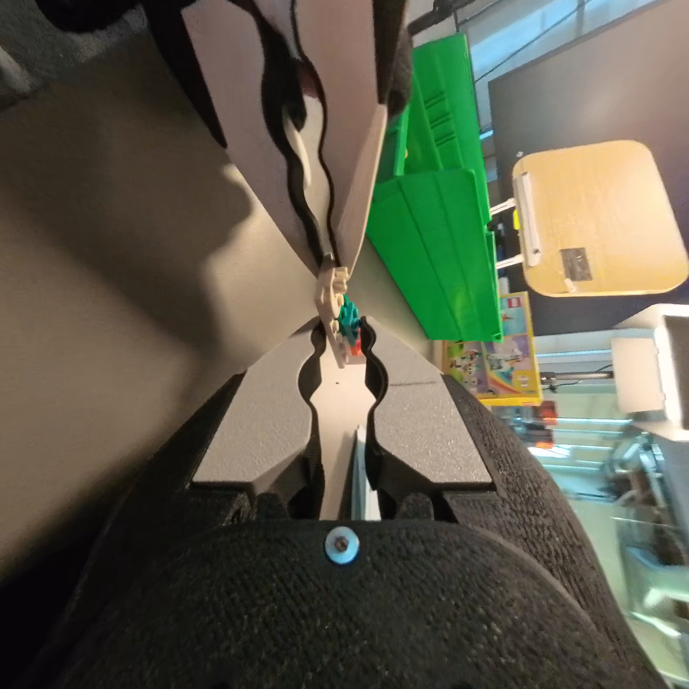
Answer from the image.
- Estimate depth: the spot at pixel column 291, row 480. Answer in inches.
= 2.8
- Of the spot at pixel column 343, row 116 and the spot at pixel column 634, row 284, which one is farther from the camera?
= spot at pixel column 634, row 284
- Distance of the spot at pixel column 120, row 233 from camera < 9 in? Write 1 for yes and 0 for no.
= 1
- Depth estimate for the spot at pixel column 392, row 375, please. Answer in inches.
= 3.8
